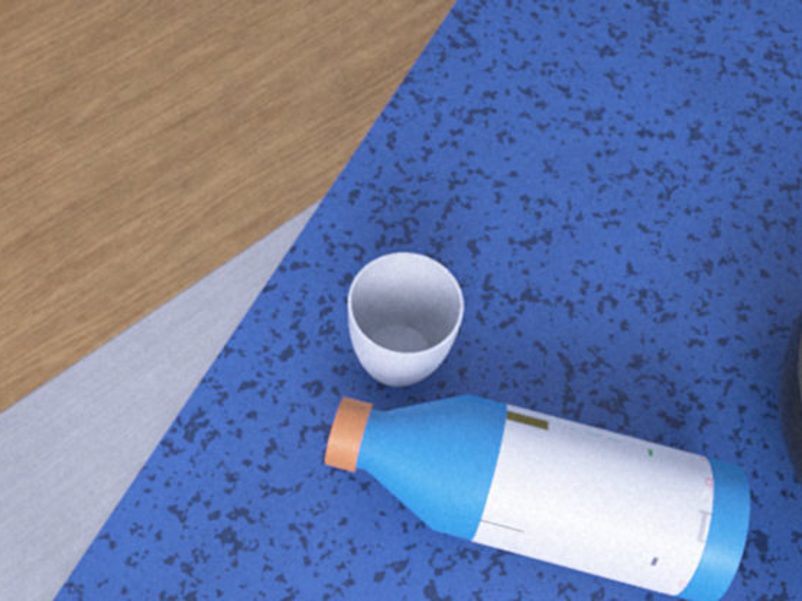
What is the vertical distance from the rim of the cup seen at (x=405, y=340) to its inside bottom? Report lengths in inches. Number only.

2.2

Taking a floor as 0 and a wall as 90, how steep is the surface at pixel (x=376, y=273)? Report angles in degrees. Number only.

88

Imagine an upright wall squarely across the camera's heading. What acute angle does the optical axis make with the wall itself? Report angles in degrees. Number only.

28

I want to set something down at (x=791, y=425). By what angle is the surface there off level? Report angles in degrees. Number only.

80

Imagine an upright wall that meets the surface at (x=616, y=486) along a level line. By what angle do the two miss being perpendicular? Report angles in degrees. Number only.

3

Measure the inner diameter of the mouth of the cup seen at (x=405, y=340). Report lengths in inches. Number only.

1.9

